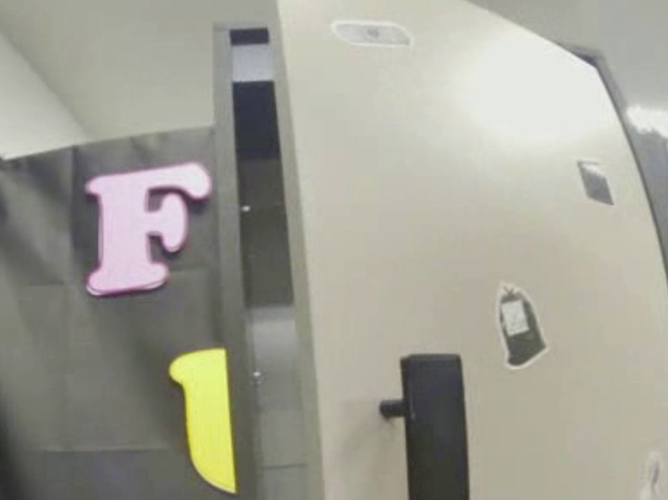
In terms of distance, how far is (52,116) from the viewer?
2.565 meters

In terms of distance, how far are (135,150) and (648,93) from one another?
2724 mm

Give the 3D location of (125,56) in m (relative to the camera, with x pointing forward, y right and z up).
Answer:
(2.532, -0.985, 1.184)

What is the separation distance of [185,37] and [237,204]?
2428 millimetres

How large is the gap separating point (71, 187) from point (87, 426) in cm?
63.8

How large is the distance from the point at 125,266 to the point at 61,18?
190.5 centimetres

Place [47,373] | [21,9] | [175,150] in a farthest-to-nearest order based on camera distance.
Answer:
1. [21,9]
2. [175,150]
3. [47,373]

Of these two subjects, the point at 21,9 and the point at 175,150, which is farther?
the point at 21,9

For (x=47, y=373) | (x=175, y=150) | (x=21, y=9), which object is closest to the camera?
(x=47, y=373)

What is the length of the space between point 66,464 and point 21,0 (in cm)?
234.4

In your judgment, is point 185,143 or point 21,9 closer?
point 185,143

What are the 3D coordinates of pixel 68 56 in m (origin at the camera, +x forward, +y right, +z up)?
(2.457, -1.266, 1.219)

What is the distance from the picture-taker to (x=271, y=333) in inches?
27.50

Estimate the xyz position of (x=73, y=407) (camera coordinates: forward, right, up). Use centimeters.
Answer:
(93.3, -50.2, -32.7)

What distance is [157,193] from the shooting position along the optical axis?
1200 millimetres

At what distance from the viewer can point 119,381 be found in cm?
97.9

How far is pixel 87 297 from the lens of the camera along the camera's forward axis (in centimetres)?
106.2

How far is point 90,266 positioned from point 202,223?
26.3 cm

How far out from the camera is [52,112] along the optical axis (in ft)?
8.469

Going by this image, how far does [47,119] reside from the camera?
2.491m

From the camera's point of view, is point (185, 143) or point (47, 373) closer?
point (47, 373)

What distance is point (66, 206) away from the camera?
116.6cm

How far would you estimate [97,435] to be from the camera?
91.4 cm
